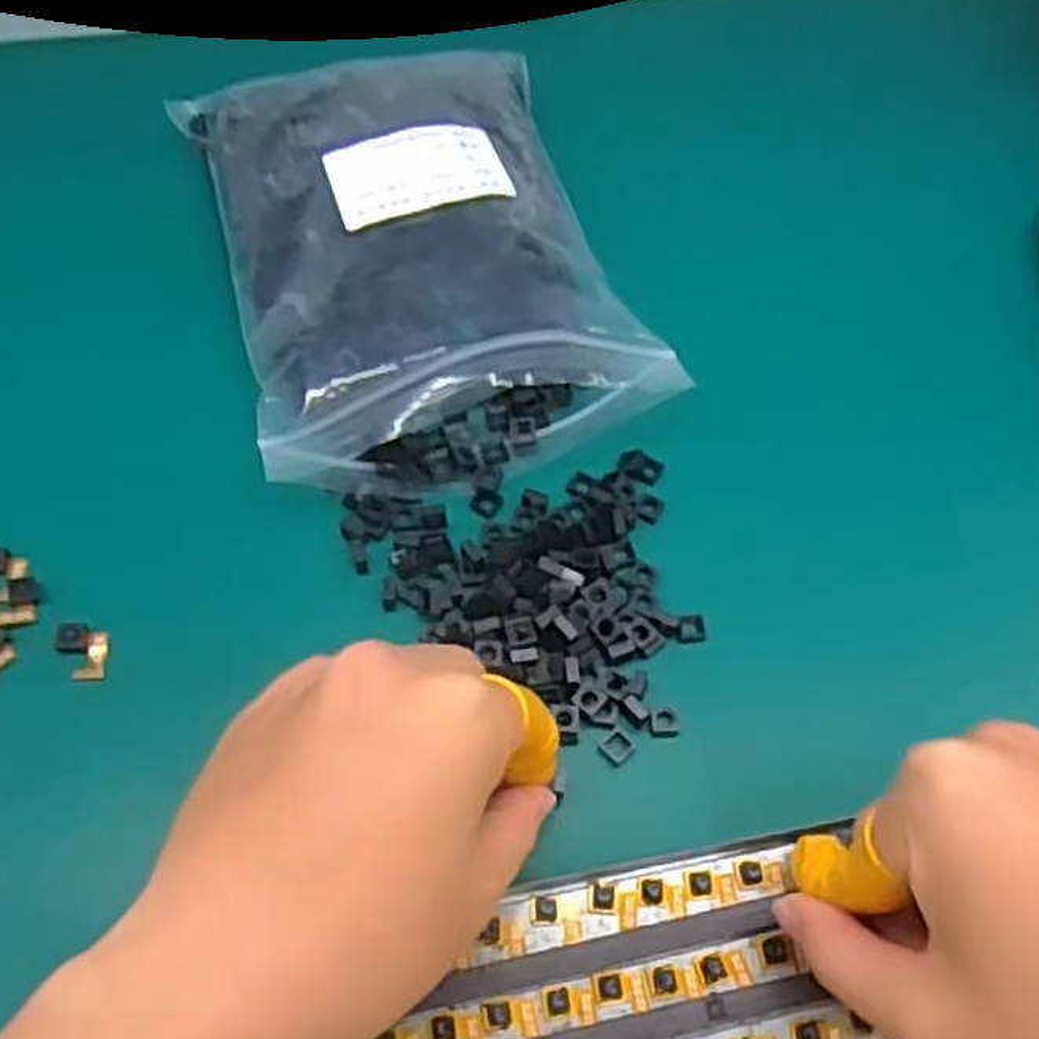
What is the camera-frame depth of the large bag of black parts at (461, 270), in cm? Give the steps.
Opposite edges: (407, 55), (518, 465)
Real size across the line of sight: about 15.0 cm
Apparent size = sqrt((518 - 407)^2 + (465 - 55)^2) = 425 px
Focal length: about 1050 px
Depth = focal length * real size / apparent size = 1050 * 15.0 / 425 = 37.1 cm
